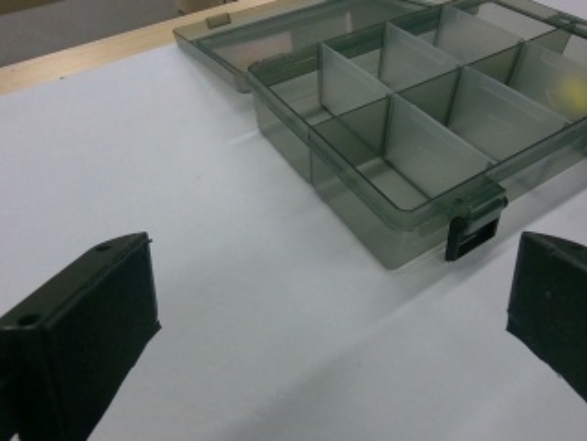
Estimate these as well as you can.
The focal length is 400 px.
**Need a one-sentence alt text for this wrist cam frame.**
An open, translucent green compartment box sits on a white surface in front of two black gripper fingers.

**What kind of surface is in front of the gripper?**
A plain white tabletop

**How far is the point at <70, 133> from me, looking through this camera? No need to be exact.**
~26 cm

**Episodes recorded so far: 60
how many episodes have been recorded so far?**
60 episodes have been recorded so far.

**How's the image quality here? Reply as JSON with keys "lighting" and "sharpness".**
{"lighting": "soft indoor light with faint shadows", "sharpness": "slightly soft and grainy"}

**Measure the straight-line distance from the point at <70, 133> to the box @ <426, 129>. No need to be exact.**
~22 cm

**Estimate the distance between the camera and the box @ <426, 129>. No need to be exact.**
~19 cm

